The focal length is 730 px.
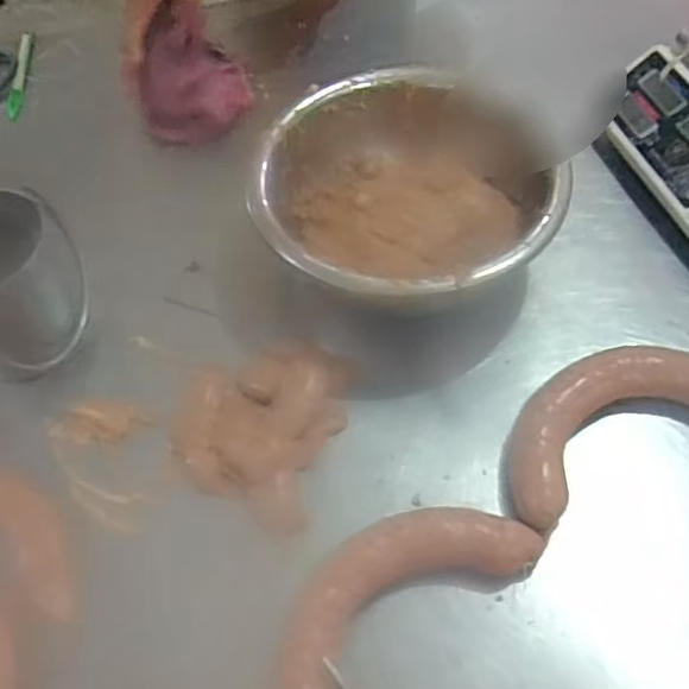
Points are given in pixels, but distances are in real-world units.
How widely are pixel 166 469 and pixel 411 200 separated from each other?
1.139 ft

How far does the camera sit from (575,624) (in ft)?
1.736

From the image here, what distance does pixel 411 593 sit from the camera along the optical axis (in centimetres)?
55.1

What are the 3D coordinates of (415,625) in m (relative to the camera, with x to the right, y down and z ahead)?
(0.052, 0.207, 0.538)

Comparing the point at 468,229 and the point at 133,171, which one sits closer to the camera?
the point at 468,229

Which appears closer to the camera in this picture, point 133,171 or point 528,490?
point 528,490

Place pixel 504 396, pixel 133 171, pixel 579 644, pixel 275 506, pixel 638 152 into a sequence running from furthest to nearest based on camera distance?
pixel 133 171, pixel 638 152, pixel 504 396, pixel 275 506, pixel 579 644

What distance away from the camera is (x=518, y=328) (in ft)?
2.260

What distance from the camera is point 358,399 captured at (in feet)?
2.132

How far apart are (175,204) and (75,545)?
458 mm

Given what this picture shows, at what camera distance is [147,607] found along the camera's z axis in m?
0.553

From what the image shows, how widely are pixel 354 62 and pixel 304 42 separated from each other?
0.073m

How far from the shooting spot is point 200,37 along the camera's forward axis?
2.798 feet

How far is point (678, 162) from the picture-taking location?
2.371 feet

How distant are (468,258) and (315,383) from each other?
0.193 meters

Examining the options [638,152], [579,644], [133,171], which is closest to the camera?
[579,644]

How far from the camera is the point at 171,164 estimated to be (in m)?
0.874

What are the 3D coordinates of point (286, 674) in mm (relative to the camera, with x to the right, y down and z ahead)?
(-39, 221, 489)

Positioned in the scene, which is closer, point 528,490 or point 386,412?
point 528,490

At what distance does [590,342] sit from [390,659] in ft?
1.112

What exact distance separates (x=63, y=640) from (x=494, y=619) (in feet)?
1.038

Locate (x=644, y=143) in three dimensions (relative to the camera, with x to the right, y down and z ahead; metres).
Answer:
(0.308, -0.206, 0.747)

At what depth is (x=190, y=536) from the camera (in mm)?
578
